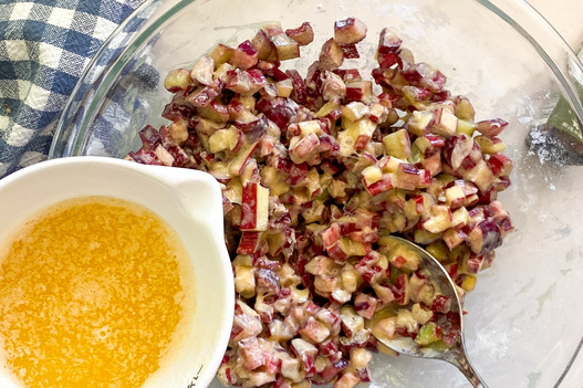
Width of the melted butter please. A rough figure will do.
7 cm
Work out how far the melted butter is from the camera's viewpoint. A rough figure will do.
36 cm
